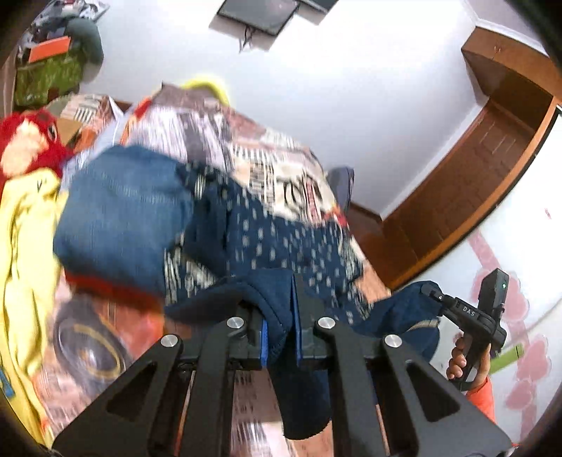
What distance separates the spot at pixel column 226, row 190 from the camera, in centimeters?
32 cm
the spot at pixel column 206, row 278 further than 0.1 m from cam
yes
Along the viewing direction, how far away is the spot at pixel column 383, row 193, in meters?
2.07 m
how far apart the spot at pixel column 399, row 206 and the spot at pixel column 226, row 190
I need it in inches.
87 in
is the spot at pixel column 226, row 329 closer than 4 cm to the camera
no
